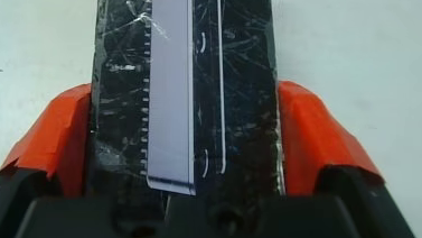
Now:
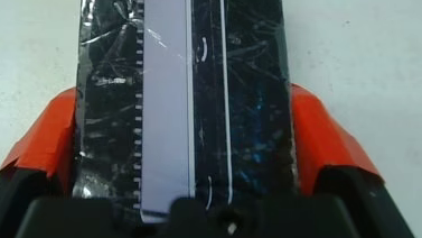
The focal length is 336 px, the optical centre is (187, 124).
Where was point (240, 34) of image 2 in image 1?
moved
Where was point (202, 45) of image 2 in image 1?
moved
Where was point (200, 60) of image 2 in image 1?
moved
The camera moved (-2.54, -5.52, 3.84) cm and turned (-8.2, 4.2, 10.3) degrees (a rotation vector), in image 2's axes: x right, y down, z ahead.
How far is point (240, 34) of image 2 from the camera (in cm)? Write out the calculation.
Match in image 1: it moved, so can't triangulate
Estimated depth ≈ 10.2 cm
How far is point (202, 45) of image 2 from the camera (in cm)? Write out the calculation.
Match in image 1: it moved, so can't triangulate
Estimated depth ≈ 10.0 cm
